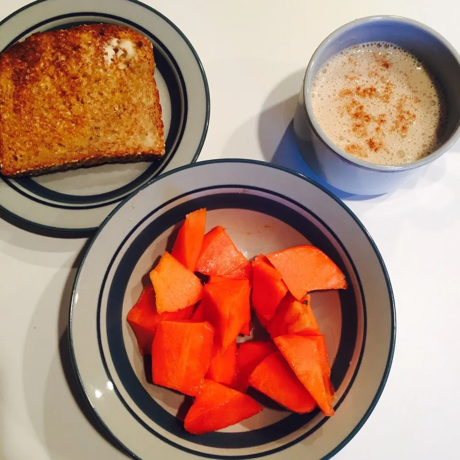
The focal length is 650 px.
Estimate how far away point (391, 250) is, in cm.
49.0
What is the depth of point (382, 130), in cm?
44.3
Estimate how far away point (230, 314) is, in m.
0.435
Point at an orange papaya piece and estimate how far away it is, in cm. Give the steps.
Pixel: (306, 366)
Opposite edges: (289, 335), (332, 414)
Apparent size = √((332 − 289)² + (414 − 335)²) = 90 px
Actual size ≈ 6.0 cm
Distance from the camera = focal length × actual size ÷ apparent size = 650 × 6.0 ÷ 90 = 43.3 cm
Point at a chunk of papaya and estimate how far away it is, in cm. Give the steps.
Pixel: (218, 408)
Opposite edges: (185, 418), (255, 401)
Apparent size = √((255 − 185)² + (418 − 401)²) = 72 px
Actual size ≈ 4.8 cm
Distance from the camera = focal length × actual size ÷ apparent size = 650 × 4.8 ÷ 72 = 43.3 cm
